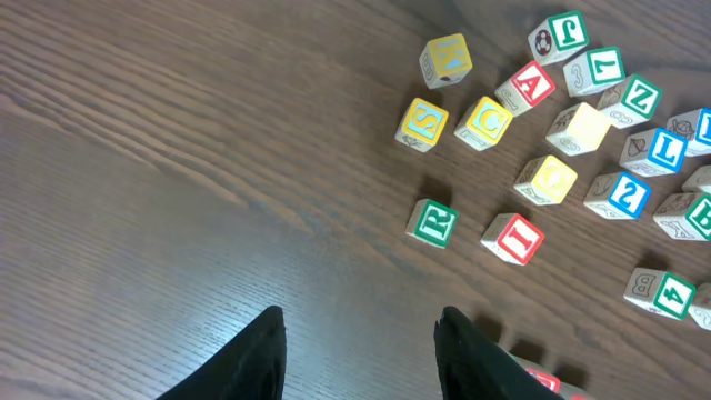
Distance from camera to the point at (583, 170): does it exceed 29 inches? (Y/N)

N.

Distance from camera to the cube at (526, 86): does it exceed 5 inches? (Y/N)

Y.

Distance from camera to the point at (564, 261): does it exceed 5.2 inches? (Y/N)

Y.

